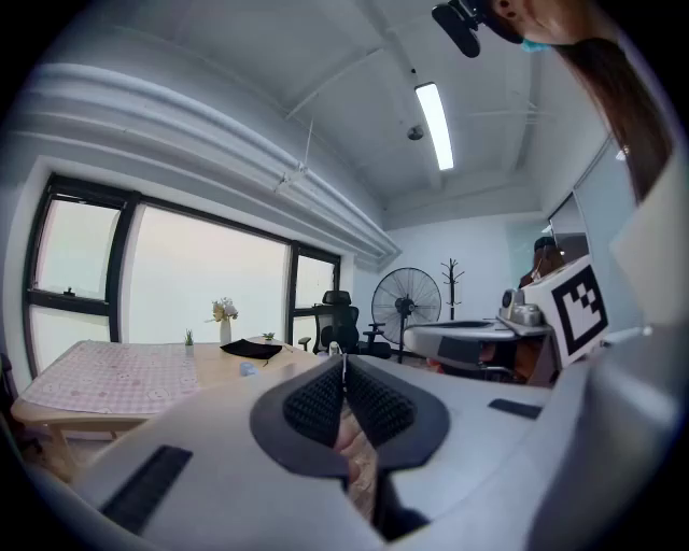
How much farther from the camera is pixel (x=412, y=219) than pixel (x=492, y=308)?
1.00 m.
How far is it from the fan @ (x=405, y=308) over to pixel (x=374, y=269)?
1.72 m.
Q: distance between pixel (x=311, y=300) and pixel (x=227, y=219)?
1.47 m.
